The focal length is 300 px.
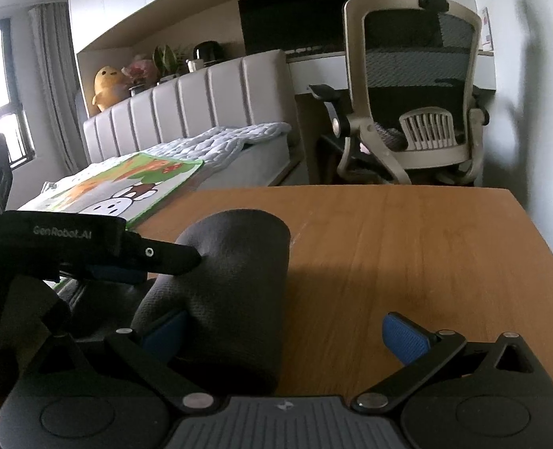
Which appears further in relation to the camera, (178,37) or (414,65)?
(178,37)

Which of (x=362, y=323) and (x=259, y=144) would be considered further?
(x=259, y=144)

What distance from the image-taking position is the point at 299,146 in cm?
133.4

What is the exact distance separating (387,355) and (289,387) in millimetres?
61

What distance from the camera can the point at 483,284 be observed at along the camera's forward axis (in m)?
0.184

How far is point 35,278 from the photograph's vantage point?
0.138 meters

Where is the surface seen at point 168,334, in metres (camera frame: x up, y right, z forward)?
(-0.043, -0.043, 0.106)

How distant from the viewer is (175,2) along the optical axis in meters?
1.261

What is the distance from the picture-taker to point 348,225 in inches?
11.99

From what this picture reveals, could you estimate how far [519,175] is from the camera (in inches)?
31.28

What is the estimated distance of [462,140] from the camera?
29.97 inches

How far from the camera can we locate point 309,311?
8.10 inches

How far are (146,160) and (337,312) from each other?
900 millimetres

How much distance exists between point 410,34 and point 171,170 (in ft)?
2.354

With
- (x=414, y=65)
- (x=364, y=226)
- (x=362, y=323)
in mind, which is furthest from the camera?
(x=414, y=65)

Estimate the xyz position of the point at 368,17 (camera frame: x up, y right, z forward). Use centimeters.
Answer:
(51.0, 21.5, 56.5)

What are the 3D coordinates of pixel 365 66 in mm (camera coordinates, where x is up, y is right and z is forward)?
(417, 227, 667)

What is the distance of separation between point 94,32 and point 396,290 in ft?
7.044

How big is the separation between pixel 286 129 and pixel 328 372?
105.0 cm

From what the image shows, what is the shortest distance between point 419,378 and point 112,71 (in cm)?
217.0

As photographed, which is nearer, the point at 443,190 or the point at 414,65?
the point at 443,190

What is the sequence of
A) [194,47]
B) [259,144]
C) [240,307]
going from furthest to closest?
[194,47]
[259,144]
[240,307]

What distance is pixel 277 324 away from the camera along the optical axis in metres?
0.153
